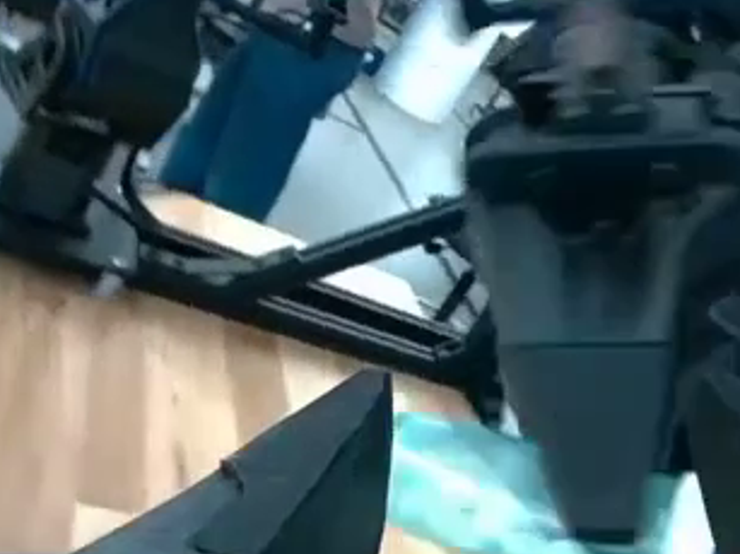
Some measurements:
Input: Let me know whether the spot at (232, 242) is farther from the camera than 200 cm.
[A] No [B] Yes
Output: [A] No
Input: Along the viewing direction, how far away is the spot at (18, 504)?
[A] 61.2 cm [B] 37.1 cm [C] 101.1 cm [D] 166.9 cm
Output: [B] 37.1 cm
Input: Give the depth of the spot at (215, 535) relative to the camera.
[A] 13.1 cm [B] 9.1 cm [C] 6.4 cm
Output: [C] 6.4 cm
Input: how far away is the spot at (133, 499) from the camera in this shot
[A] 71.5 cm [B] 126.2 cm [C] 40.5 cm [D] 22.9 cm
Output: [C] 40.5 cm
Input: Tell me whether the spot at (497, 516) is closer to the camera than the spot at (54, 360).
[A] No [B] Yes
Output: [B] Yes
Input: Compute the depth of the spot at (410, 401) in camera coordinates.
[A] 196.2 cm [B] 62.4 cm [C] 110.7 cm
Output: [B] 62.4 cm
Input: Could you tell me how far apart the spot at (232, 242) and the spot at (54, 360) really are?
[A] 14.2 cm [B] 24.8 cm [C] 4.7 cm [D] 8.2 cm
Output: [B] 24.8 cm
